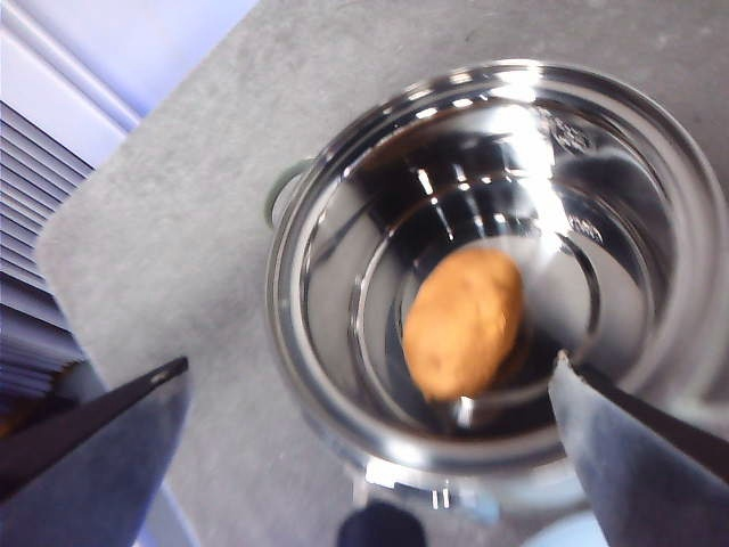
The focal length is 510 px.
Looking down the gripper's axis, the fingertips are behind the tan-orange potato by 13.5 cm.
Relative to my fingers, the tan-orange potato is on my right.
